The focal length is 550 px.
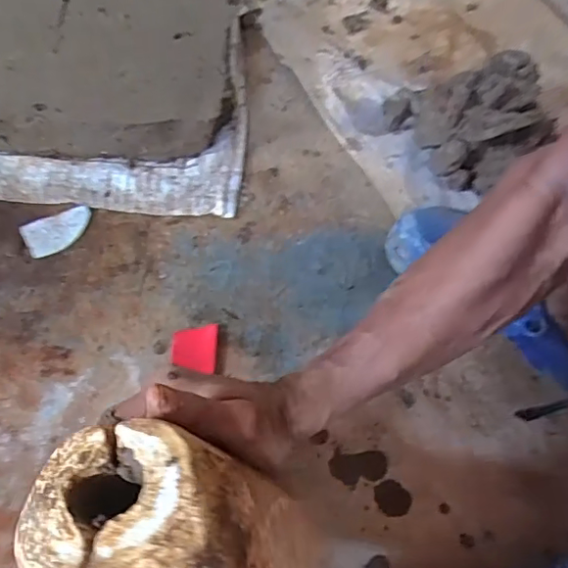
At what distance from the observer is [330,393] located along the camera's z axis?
359 millimetres

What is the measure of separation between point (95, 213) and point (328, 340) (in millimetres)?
306

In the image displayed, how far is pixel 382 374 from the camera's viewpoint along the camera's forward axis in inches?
14.47

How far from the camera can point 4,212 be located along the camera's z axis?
614 mm

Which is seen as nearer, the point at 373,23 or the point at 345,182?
the point at 345,182

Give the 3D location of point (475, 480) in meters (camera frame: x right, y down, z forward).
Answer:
(0.172, 0.188, 0.532)

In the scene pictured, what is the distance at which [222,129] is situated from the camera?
2.441 feet

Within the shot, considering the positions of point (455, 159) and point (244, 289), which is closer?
point (244, 289)

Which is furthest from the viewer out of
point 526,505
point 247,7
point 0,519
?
point 247,7

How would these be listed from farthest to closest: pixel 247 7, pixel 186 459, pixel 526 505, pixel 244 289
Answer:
1. pixel 247 7
2. pixel 244 289
3. pixel 526 505
4. pixel 186 459

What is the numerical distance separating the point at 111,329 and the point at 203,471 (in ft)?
1.105

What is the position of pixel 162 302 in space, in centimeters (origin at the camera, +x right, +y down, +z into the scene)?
(-13.5, 2.3, 57.9)

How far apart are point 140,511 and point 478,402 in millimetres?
430

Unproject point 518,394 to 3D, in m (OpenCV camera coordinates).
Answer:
(0.226, 0.119, 0.599)

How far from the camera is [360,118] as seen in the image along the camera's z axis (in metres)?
0.801

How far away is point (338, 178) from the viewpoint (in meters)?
0.736

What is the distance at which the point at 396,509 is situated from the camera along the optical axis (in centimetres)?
49.9

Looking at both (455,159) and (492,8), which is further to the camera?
(492,8)

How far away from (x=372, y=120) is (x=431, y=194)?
0.435ft

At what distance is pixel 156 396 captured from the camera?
269mm

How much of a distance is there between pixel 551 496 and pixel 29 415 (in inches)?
19.32

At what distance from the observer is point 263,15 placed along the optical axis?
90.0 centimetres

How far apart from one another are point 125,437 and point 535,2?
3.273 ft
